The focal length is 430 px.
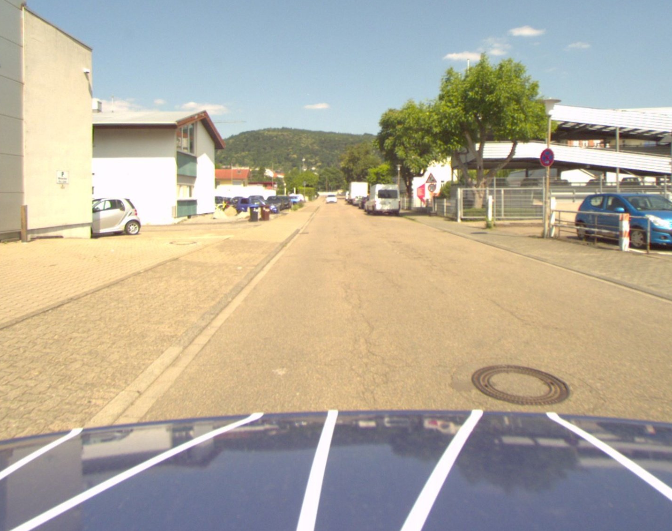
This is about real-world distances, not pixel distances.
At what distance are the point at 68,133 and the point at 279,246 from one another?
7688 mm

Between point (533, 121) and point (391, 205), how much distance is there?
11.0m

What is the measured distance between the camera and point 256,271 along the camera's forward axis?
981cm

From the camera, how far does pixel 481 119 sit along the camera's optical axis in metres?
24.9

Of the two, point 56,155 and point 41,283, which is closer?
point 41,283

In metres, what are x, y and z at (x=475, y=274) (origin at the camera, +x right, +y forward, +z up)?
(2.94, 9.12, -0.15)

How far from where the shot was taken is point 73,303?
6.39 meters

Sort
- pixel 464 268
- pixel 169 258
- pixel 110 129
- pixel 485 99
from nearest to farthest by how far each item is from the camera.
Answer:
pixel 464 268 < pixel 169 258 < pixel 110 129 < pixel 485 99

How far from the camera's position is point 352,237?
1711cm

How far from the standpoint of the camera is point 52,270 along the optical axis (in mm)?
8712

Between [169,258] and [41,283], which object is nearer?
[41,283]

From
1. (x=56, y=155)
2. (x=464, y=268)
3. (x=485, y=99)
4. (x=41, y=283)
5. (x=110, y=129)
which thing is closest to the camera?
(x=41, y=283)

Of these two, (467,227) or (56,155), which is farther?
(467,227)

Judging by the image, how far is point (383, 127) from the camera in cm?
4732

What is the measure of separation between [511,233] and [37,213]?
16.4 meters

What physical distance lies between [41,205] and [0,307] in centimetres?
772

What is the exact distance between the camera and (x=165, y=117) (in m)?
23.6

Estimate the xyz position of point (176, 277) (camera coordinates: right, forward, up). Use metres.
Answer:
(-3.16, 8.58, -0.20)

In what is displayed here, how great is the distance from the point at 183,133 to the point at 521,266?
20.4m

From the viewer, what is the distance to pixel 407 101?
26.6 m

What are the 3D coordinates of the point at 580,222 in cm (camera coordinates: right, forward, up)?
(764, 1331, 139)

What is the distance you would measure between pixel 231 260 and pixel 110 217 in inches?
327

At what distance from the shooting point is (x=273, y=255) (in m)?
12.1
